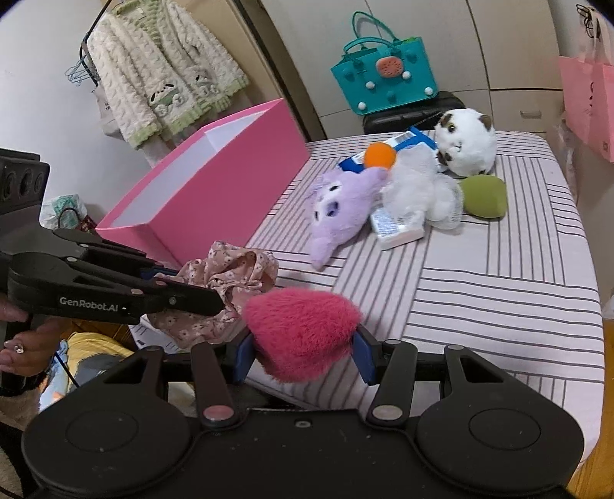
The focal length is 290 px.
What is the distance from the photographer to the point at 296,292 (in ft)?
0.491

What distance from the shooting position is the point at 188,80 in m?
0.847

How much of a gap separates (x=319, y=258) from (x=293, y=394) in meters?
0.119

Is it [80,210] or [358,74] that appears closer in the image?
[358,74]

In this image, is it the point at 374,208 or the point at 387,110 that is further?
the point at 387,110

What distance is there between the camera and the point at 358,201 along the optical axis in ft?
0.780

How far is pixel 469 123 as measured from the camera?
0.708ft

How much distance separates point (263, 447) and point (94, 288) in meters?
0.122

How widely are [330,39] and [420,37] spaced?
308 mm

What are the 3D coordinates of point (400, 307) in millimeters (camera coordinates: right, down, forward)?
(72, 31, 200)

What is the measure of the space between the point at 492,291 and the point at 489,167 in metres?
0.147

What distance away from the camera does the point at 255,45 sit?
3.057 ft

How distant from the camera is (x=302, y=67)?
872 mm

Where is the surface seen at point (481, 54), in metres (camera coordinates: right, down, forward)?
(0.608, -0.717, 0.623)

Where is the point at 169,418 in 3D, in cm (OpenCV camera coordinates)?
(-3.1, 3.6, 5.5)

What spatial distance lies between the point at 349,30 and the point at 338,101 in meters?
0.292

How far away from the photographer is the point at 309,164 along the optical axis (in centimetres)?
41.8

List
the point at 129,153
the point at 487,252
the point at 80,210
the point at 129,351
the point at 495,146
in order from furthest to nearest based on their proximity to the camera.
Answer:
the point at 129,153
the point at 80,210
the point at 129,351
the point at 495,146
the point at 487,252

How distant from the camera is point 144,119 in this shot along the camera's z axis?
75.4 cm

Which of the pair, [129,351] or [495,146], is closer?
[495,146]

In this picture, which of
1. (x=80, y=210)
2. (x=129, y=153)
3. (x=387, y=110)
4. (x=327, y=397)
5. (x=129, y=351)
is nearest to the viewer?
(x=327, y=397)

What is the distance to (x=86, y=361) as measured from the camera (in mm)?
691

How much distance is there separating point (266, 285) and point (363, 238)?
0.358 ft
